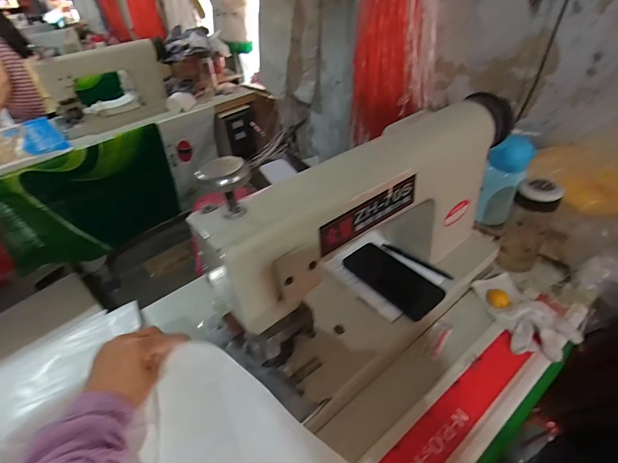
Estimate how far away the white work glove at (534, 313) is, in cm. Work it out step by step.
Edge pixels: (473, 282), (580, 342)
True size ≈ 19.7 cm
Size in the image = √((580 − 473)² + (342 − 282)²) = 123 px
Focal length ≈ 350 px
Distance from the camera = focal length × true size / size in the image = 350 × 19.7 / 123 = 56.1 cm
